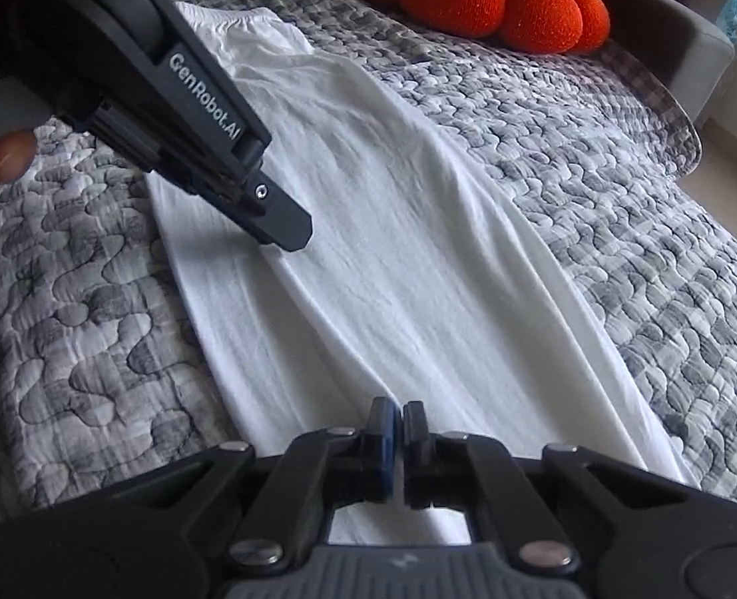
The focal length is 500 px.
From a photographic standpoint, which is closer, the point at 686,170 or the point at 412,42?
the point at 412,42

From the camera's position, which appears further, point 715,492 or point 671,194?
point 671,194

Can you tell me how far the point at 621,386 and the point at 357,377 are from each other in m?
0.111

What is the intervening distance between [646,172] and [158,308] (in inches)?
14.84

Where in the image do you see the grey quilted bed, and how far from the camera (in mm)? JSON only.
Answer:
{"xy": [698, 275], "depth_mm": 275}

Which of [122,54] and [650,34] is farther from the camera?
[650,34]

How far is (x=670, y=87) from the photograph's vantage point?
557 mm

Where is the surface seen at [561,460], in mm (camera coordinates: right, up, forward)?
(34, -29, 80)

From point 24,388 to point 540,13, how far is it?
57.9cm

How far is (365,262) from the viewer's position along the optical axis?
0.215 metres

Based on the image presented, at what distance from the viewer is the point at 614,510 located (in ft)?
0.198

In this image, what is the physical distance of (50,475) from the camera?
13.7cm

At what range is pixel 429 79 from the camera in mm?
371

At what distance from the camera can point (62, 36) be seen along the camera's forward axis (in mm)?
90

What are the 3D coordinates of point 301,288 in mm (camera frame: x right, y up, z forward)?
(-27, 4, 196)

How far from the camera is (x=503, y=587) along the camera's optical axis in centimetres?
4.9

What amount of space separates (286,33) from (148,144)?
257 millimetres

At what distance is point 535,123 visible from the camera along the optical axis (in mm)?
347
